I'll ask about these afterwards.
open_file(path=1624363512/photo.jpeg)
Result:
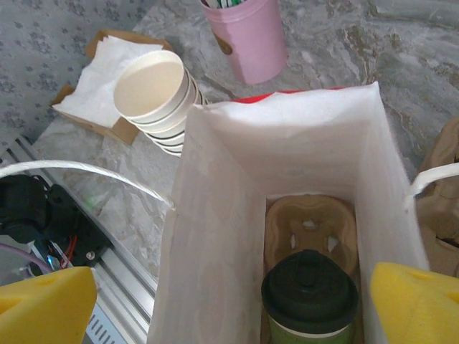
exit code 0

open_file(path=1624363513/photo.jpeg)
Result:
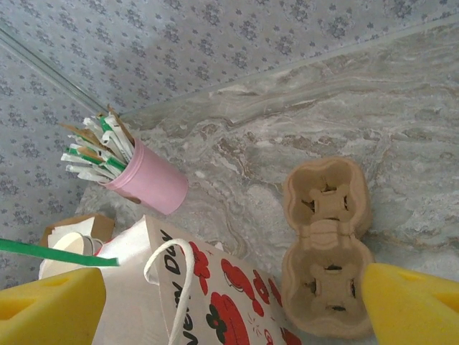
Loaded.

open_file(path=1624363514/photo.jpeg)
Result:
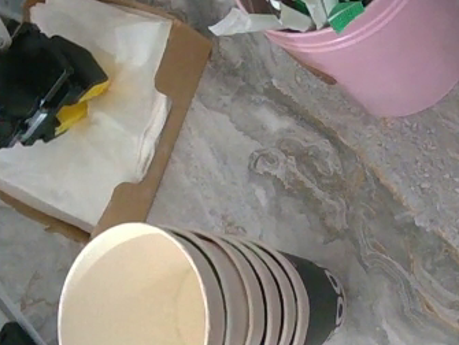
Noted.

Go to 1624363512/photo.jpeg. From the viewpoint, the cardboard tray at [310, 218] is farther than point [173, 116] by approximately 3.1 inches.
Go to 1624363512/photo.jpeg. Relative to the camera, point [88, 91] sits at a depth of 22.9 inches.
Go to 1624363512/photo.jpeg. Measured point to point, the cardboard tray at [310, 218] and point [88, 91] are 20.0 inches apart.
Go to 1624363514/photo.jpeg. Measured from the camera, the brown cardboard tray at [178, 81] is 18.6 inches away.
